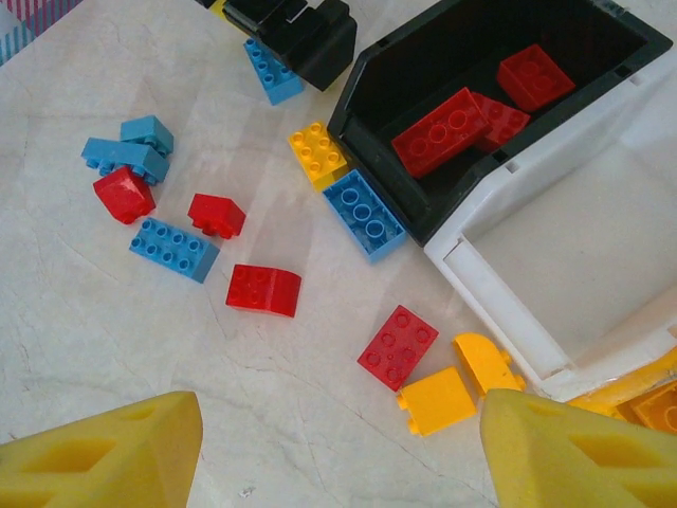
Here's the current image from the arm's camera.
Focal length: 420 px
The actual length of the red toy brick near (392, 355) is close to 5 cm.
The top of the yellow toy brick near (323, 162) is 2 cm above the table.
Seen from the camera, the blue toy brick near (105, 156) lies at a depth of 35 cm.
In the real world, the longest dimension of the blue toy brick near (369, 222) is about 7 cm.
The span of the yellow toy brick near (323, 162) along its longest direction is 5 cm.
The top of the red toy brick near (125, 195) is 3 cm above the table.
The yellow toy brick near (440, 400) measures 4 cm across.
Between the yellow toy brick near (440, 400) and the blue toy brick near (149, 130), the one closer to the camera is the yellow toy brick.
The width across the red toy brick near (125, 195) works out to 4 cm.
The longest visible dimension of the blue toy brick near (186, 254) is 7 cm.
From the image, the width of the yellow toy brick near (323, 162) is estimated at 3 cm.
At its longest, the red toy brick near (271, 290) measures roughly 5 cm.
